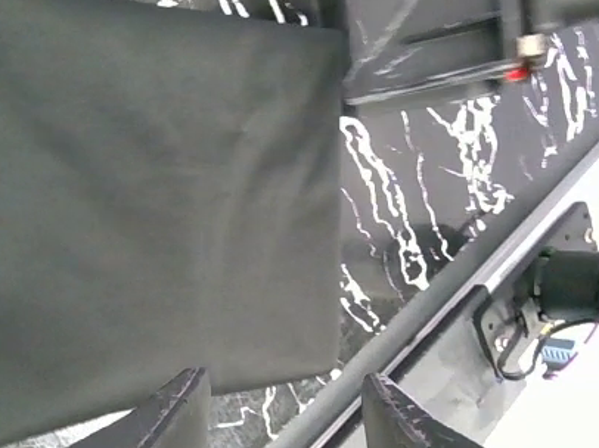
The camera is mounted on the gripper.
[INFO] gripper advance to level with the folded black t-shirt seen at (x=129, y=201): 150 mm
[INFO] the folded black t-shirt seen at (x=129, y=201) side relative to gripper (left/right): left
